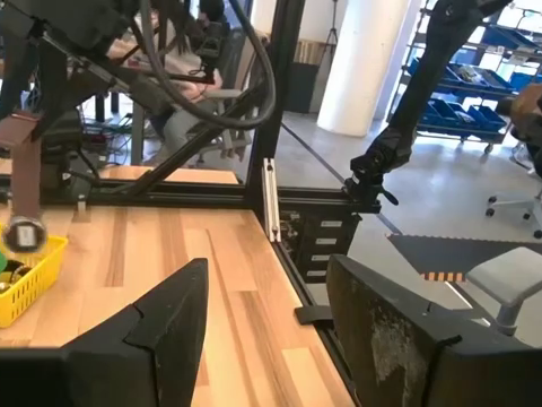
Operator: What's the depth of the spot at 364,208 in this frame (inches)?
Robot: 31.3
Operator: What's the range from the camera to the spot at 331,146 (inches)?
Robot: 166.1
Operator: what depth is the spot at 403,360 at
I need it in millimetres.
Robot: 70
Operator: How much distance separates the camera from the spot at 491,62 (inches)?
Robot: 178.7
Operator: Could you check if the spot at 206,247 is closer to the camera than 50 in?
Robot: yep
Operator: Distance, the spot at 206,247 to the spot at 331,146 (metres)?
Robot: 3.797
